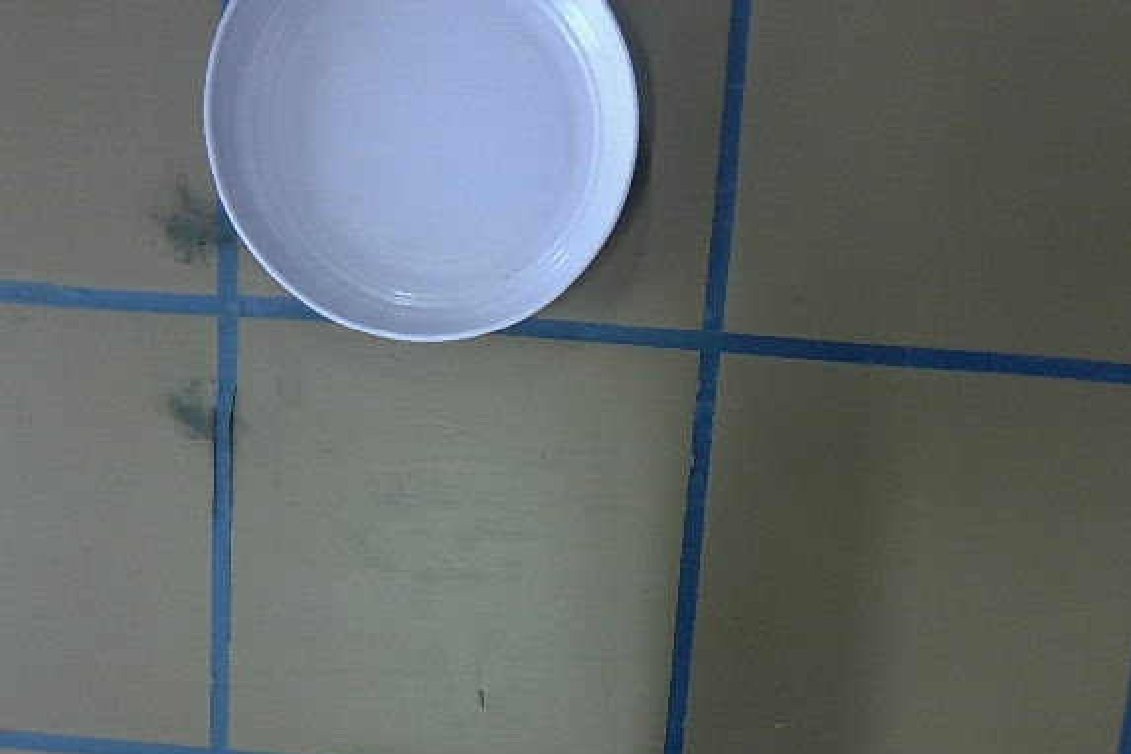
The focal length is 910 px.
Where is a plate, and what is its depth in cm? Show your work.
Location: (424, 157)
Edge pixels: (212, 170), (631, 170)
Span in the image = 631 - 212 = 419 px
Actual span ≈ 19.2 cm
Distance from the camera = focal length * actual span / span in the image = 910 * 19.2 / 419 = 41.7 cm
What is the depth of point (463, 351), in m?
0.46
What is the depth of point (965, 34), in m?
0.43
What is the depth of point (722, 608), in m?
0.47
